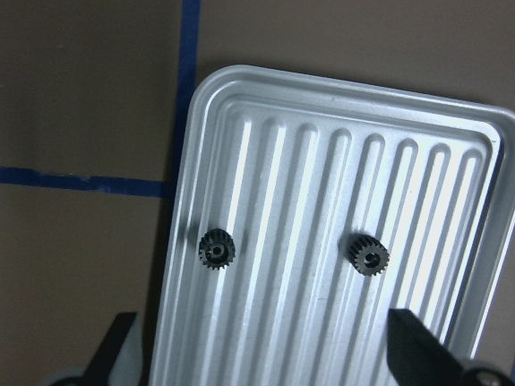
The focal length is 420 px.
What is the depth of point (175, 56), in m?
0.232
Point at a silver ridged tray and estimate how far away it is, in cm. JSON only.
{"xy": [298, 161], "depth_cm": 24.3}
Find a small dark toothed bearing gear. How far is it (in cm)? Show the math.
Location: (217, 251)
Endpoints: (210, 230), (222, 267)
Size in the image = √((222 - 210)² + (267 - 230)²) = 39 px
True size ≈ 2.2 cm
Distance = focal length × true size / size in the image = 420 × 2.2 / 39 = 23.7 cm
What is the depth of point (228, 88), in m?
0.233
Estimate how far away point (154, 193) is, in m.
0.246
